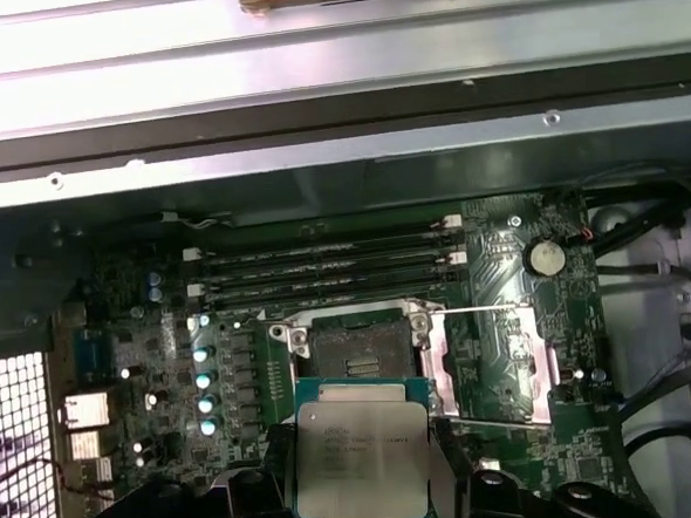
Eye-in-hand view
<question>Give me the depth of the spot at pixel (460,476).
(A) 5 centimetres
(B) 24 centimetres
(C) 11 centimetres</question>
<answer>(C)</answer>
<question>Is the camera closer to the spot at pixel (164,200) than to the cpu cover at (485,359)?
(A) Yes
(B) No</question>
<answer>(A)</answer>
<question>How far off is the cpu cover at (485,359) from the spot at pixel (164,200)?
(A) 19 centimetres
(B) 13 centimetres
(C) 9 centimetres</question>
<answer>(A)</answer>
